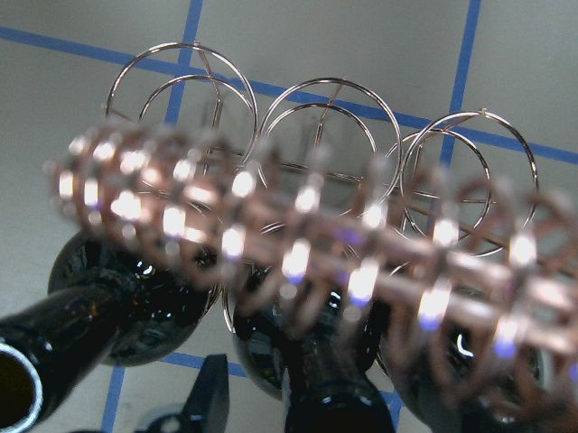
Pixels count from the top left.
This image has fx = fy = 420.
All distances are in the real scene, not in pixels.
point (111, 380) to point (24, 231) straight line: 144 millimeters
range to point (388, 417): 106 millimeters
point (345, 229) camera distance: 138 millimeters
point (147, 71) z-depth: 350 millimeters
